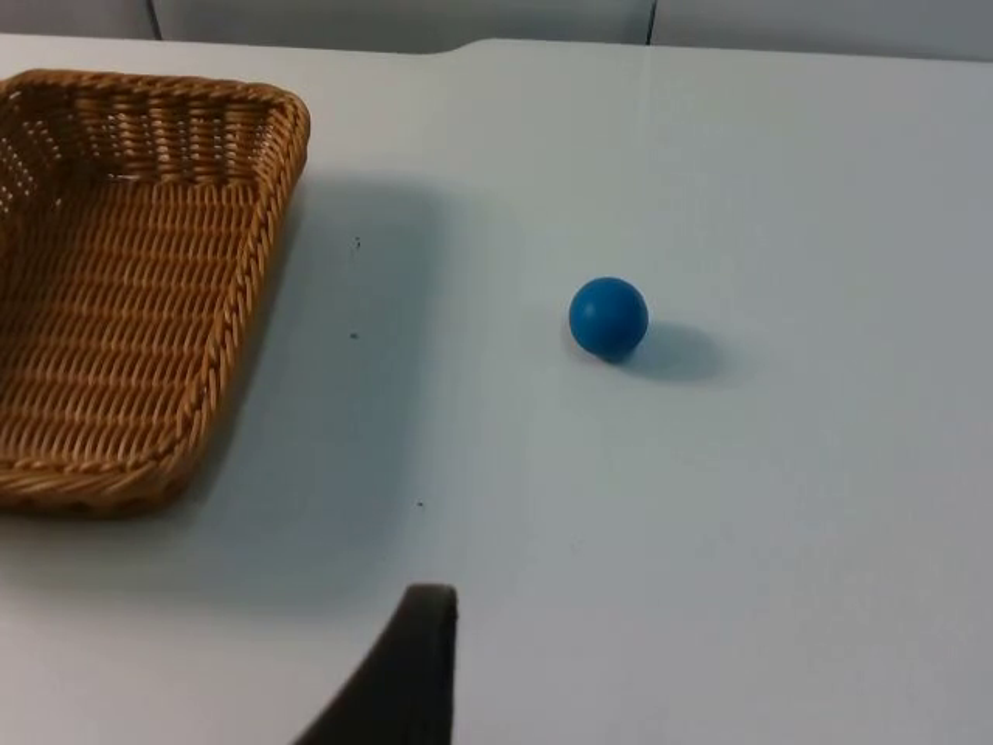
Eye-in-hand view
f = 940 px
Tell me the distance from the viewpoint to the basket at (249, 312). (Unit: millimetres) 448 mm
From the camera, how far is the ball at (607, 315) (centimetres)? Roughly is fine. 48 cm
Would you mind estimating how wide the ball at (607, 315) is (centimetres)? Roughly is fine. 4 cm
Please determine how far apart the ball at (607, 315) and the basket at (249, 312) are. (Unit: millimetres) 177 mm
